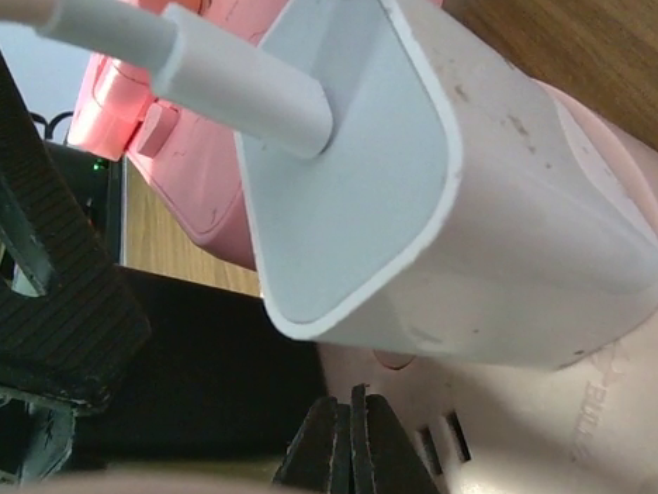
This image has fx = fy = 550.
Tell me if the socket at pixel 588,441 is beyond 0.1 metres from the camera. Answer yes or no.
no
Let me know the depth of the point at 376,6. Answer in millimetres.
about 60 millimetres
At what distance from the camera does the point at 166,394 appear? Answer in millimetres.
about 91 millimetres
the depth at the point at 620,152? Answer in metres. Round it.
about 0.08 metres
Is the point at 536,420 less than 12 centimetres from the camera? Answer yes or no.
yes
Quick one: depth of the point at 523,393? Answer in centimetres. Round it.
about 8 centimetres
